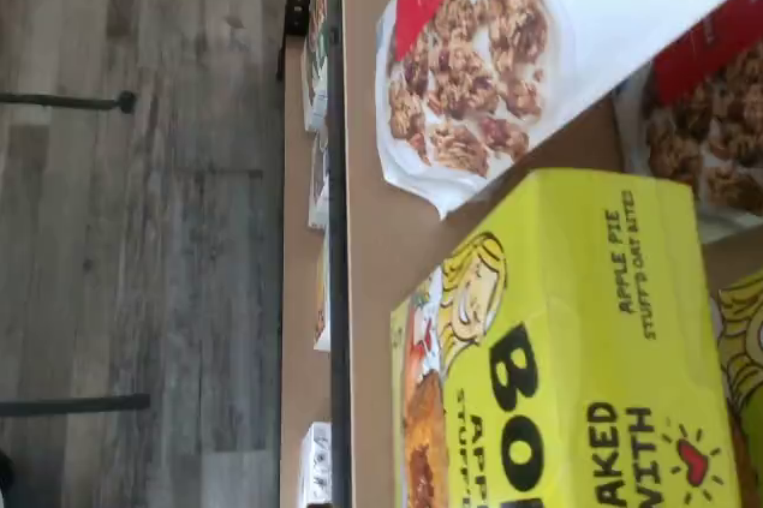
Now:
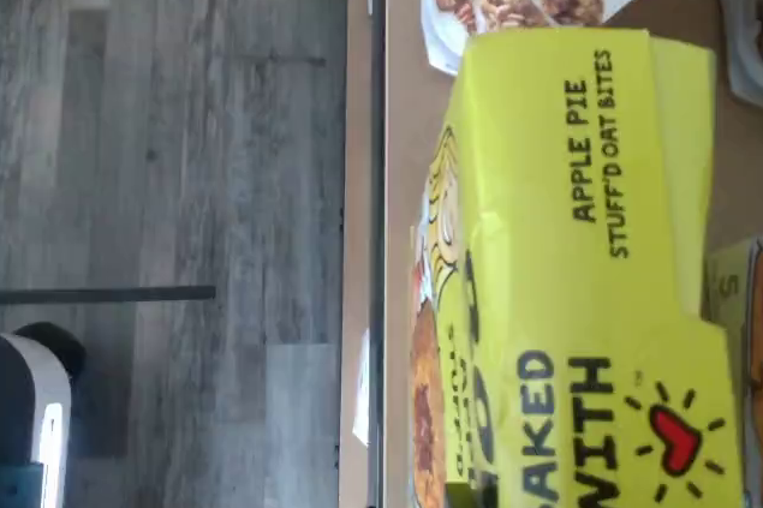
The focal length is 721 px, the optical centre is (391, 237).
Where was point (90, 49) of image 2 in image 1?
[29, 163]
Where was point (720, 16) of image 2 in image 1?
[618, 142]
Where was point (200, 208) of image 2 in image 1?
[136, 316]
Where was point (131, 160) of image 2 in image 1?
[67, 270]
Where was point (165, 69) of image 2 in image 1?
[104, 181]
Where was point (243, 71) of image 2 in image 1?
[182, 183]
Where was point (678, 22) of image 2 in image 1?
[585, 147]
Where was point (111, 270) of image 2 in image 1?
[42, 382]
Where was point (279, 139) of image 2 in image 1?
[217, 247]
